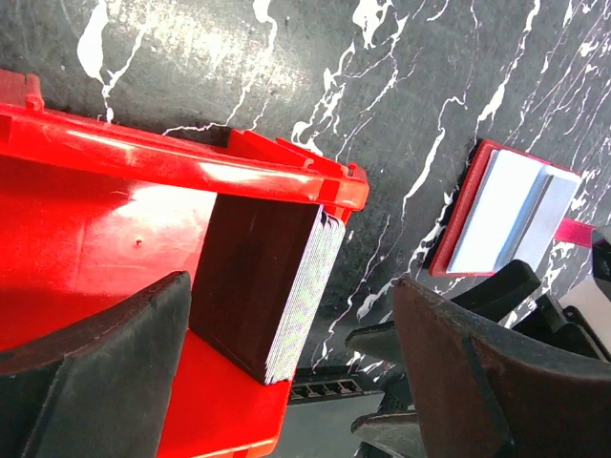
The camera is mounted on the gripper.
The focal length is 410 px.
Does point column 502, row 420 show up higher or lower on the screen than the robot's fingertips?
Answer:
Point column 502, row 420 is lower in the image.
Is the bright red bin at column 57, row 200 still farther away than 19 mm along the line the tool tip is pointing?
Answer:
Yes.
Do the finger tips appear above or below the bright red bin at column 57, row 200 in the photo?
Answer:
In the photo, the finger tips are below the bright red bin at column 57, row 200.
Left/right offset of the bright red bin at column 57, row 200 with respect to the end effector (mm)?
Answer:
That's 93 mm left.
